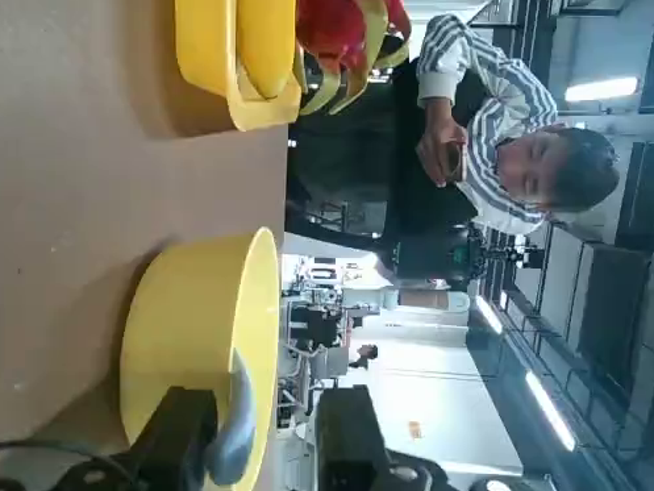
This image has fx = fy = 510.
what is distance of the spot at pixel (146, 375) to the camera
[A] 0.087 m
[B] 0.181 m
[B] 0.181 m
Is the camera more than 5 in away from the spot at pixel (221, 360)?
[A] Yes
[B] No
[A] Yes
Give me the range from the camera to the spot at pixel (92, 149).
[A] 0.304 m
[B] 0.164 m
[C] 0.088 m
[B] 0.164 m
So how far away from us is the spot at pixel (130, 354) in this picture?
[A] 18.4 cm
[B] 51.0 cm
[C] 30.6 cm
[A] 18.4 cm
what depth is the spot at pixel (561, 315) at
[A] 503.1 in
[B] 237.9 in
[B] 237.9 in
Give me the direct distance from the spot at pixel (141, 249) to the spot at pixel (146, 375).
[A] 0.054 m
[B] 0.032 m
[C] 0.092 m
[A] 0.054 m
